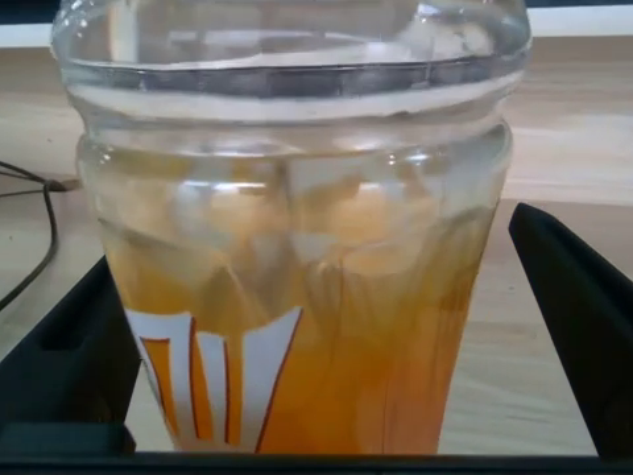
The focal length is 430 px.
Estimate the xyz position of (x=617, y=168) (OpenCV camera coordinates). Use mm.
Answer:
(292, -67, 419)

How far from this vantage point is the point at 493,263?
348 millimetres

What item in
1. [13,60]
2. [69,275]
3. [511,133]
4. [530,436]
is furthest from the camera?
[13,60]

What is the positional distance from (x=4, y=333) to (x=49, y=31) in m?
0.273

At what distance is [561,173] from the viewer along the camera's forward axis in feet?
1.423

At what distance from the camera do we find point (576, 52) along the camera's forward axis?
0.379 meters

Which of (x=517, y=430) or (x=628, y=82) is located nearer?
(x=517, y=430)

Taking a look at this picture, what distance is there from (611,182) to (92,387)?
1.604 feet

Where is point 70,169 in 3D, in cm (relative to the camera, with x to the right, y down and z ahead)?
(-33.3, -9.2, 58.1)

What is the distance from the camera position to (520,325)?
281 mm

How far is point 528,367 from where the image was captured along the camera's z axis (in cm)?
24.9

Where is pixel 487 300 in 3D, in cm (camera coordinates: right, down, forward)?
(12.0, 4.4, 30.6)

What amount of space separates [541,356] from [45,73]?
0.601 meters

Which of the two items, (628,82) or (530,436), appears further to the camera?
(628,82)

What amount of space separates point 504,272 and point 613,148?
0.636 ft

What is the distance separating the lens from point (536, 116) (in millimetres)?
414

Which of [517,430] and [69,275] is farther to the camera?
[69,275]

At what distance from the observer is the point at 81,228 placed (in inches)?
16.89

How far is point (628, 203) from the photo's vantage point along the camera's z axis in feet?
1.416

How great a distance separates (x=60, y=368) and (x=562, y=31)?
340mm

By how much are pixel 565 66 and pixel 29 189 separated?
0.608 metres

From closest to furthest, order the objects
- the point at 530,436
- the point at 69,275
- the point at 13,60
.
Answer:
the point at 530,436 < the point at 69,275 < the point at 13,60

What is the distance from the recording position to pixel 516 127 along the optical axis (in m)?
0.423
